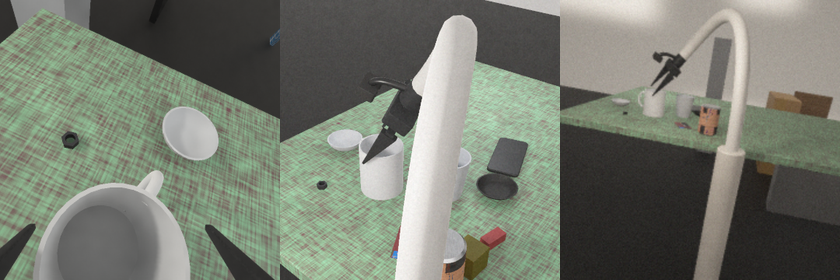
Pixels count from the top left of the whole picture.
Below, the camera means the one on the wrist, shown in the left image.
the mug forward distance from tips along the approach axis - 7.9 centimeters
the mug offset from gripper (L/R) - Left 0.7 centimeters
